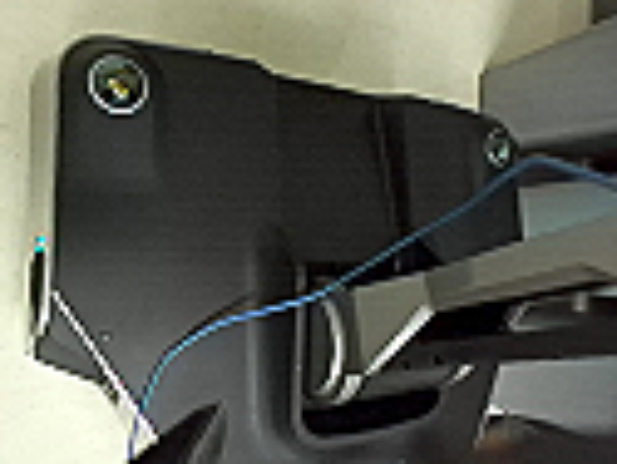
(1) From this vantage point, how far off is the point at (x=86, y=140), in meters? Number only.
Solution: 0.399
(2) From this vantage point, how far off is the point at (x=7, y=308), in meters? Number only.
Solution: 0.600
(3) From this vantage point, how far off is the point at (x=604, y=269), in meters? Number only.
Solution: 0.256
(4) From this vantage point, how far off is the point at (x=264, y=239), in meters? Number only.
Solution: 0.465
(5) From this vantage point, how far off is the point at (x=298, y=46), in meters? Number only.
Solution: 0.843
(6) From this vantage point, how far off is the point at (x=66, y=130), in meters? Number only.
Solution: 0.391
